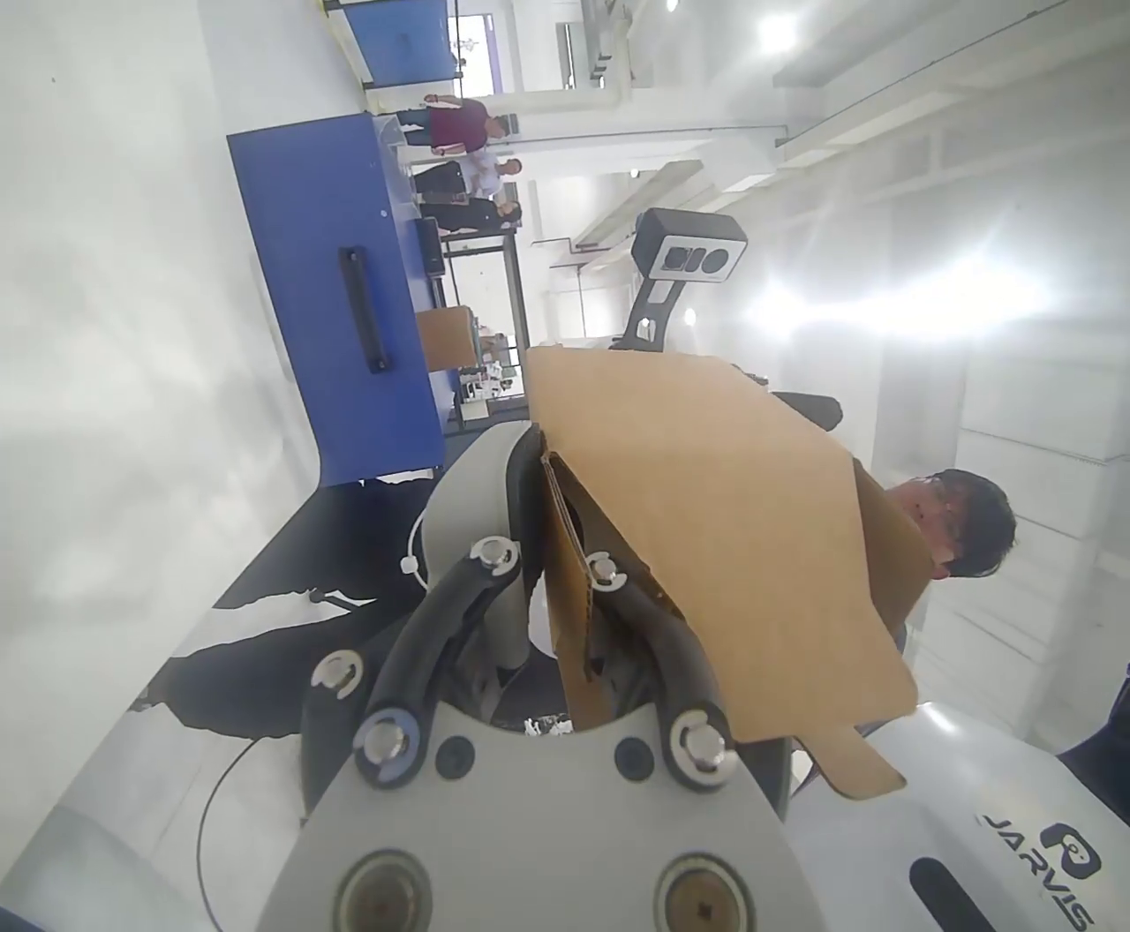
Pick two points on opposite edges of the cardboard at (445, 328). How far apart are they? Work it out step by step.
Real size ≈ 8.4 cm
Edges: (443, 307), (451, 368)
Apparent size = √((451 − 443)² + (368 − 307)²) = 62 px
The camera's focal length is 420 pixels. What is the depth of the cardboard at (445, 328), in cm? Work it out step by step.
Depth = focal length × real size / apparent size = 420 × 8.4 / 62 = 56.9 cm
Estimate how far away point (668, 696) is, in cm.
6.5
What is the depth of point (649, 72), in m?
5.010
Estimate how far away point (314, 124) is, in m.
0.420
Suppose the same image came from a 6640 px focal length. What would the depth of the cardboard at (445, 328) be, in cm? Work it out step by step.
Depth = focal length × real size / apparent size = 6640 × 8.4 / 62 = 899.6 cm
